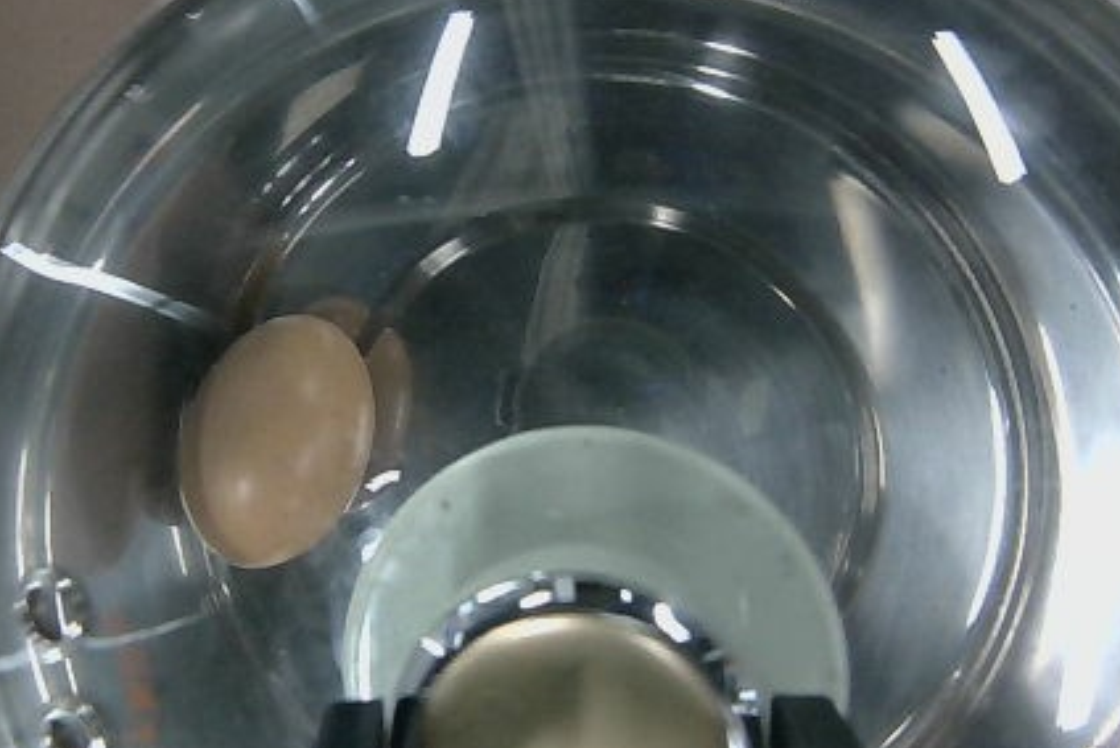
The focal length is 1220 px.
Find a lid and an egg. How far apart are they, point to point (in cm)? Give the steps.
Lid: at (733, 157), depth ≈ 26.6 cm
Egg: at (276, 434), depth ≈ 26.8 cm
Difference across the image ≈ 11.7 cm
Depth difference = 26.8 − 26.6 = 0.2 cm
Distance = √(difference across the image² + depth difference²) = √(11.7² + 0.2²) = 11.7 cm
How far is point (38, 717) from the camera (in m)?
0.225
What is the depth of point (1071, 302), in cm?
22.5
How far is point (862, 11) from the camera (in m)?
0.204
